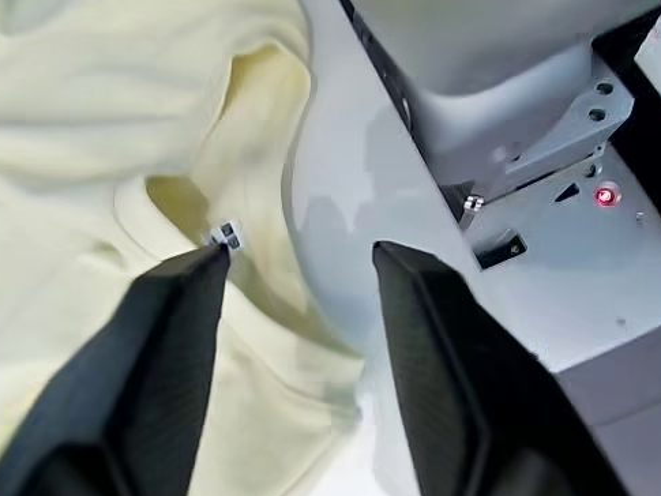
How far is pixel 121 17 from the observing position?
22.0 cm

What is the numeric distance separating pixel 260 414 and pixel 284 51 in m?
0.167

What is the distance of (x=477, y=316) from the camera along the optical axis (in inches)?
2.54

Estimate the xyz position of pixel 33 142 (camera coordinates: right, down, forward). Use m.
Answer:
(-0.149, -0.053, 0.206)

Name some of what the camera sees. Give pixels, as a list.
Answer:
- small neck label (224, 233)

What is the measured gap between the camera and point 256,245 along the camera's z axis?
18.4 cm

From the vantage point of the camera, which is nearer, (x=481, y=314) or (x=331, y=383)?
(x=481, y=314)

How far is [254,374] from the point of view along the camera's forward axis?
0.169 m

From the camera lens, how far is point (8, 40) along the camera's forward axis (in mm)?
233

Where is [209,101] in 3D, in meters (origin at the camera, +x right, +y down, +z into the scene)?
(-0.058, -0.070, 0.197)

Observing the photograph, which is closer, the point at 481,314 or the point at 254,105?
the point at 481,314

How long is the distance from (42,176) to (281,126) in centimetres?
12.0

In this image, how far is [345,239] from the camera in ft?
0.602

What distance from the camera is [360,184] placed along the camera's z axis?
18.9 cm

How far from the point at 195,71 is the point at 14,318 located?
14.1 cm

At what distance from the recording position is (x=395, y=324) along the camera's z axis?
0.085 metres

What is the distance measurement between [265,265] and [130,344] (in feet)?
0.398
